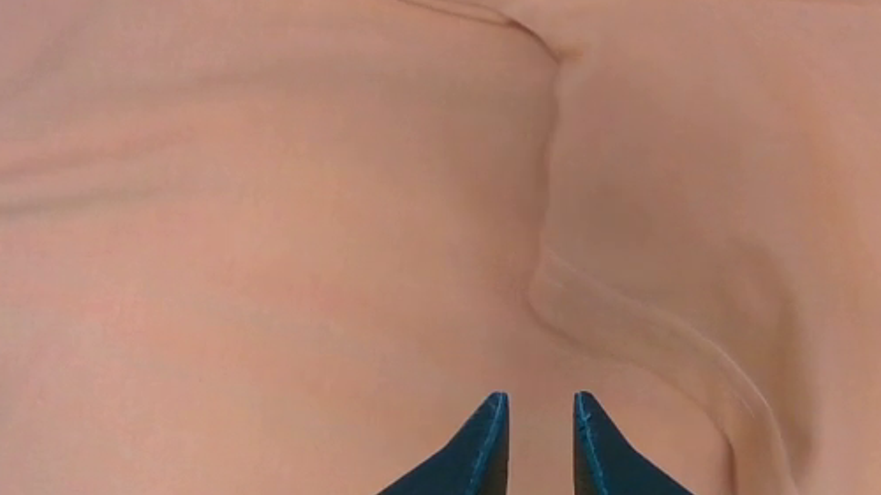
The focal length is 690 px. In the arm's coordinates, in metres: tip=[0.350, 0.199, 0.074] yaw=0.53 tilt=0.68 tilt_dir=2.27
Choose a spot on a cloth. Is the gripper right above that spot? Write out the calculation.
Cloth: pixel (739, 162)
Spot straight below the gripper: (567, 347)
Error right in the picture ≈ 0.046 m
Error up in the picture ≈ 0.053 m
Picture right, in the arm's axes = (cos(yaw), sin(yaw)) = (cos(0.53), sin(0.53)) = (0.863, 0.506)
Picture up, in the arm's axes = (-sin(yaw), cos(yaw)) = (-0.506, 0.863)
Move = error right × picture right + error up × picture up = 0.046 × (0.863, 0.506) + 0.053 × (-0.506, 0.863) = (0.013, 0.069) m
Goal = tip + move = (0.350, 0.199) + (0.013, 0.069) = (0.363, 0.268) m
Length of the move = √(0.013² + 0.069²) = 0.070 m
Lined up (within 0.02 m)? 0.070 ≥ 0.02, so no
